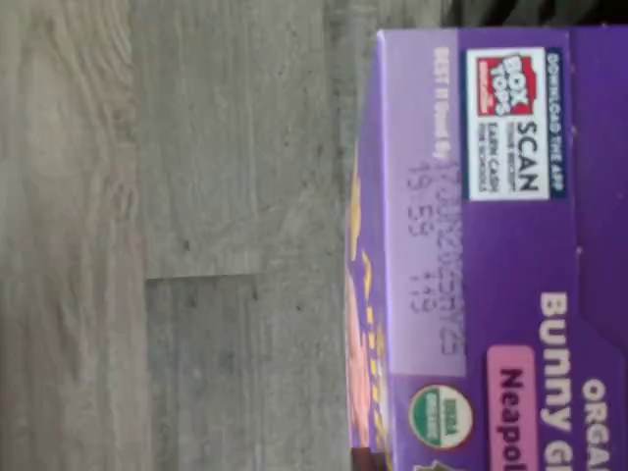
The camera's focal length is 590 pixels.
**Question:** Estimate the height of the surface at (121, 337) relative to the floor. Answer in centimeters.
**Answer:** 0.0 cm

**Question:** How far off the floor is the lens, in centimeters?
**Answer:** 42.7 cm

